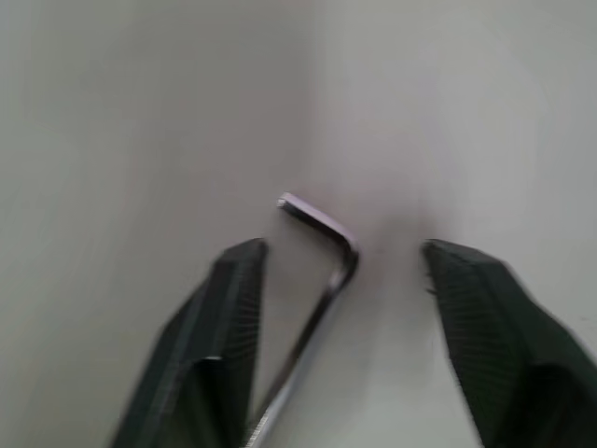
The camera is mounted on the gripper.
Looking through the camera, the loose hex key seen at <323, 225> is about 10.3 centimetres away.
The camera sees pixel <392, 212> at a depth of 10.3 centimetres.
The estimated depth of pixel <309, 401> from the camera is 9.9 centimetres.
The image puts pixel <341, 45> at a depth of 10.6 centimetres.
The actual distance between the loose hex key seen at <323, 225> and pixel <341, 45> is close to 5.2 centimetres.
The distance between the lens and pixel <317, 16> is 10.6 centimetres.
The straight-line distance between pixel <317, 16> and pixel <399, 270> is 7.6 centimetres.
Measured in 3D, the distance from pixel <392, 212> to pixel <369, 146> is 2.0 centimetres.
